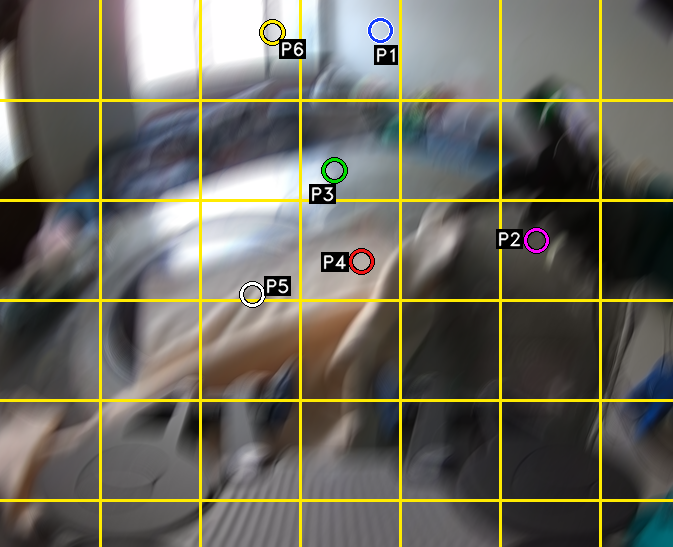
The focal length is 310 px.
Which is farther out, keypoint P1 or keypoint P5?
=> keypoint P1
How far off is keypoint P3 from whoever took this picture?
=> 0.586 m
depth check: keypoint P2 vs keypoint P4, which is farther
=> keypoint P2
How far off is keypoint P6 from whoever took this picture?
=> 2.142 m
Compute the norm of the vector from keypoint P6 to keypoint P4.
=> 3.141 m
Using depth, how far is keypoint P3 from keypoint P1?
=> 2.562 m
